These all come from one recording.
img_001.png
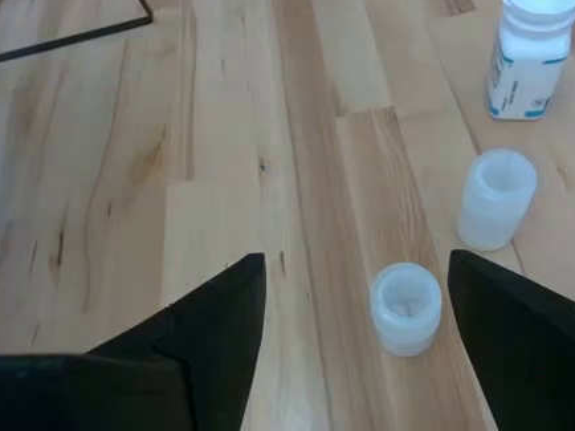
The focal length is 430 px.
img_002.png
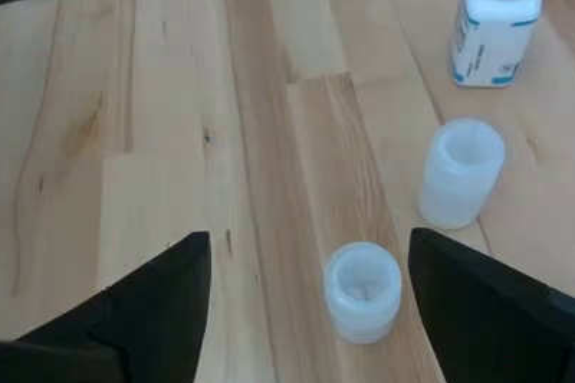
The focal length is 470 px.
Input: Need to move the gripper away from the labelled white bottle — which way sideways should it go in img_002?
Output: left
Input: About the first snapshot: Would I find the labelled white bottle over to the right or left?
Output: right
